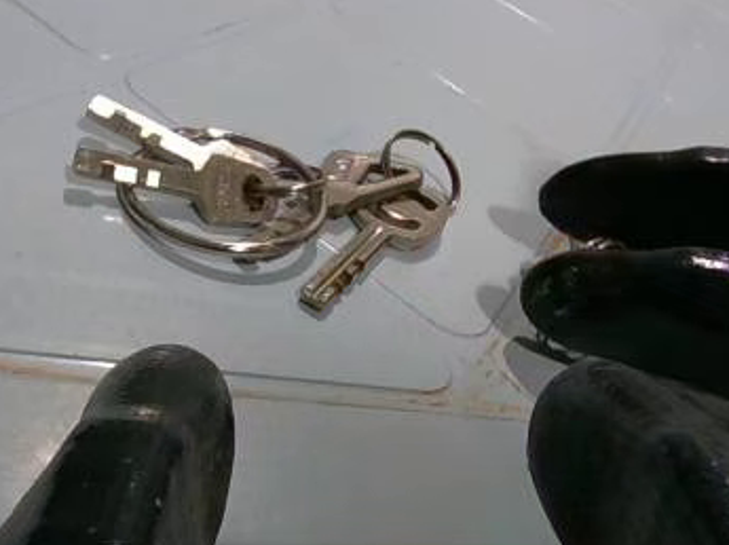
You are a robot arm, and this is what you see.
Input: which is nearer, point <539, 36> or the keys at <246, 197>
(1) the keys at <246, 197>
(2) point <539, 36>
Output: 1
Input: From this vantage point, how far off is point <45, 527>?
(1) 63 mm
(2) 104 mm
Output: 1
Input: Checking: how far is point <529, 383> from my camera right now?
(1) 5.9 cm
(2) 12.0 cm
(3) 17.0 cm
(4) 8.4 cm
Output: 3
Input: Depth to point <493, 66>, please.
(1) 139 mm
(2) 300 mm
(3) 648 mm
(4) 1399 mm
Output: 2
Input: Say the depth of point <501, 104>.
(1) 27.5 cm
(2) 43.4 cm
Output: 1
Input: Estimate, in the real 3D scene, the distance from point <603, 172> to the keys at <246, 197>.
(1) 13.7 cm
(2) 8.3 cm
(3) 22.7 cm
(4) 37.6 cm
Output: 2
